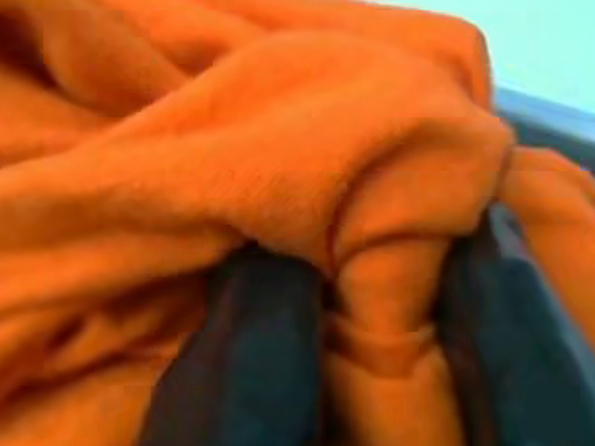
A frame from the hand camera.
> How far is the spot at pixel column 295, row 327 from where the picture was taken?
6.5 cm
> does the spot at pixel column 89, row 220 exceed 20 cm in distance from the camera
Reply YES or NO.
NO
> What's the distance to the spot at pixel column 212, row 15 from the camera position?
8.6 cm
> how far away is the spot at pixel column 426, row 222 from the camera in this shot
7.1 cm
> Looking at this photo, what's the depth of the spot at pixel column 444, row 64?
9.2 cm
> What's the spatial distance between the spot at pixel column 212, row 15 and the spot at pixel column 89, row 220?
3.1 cm
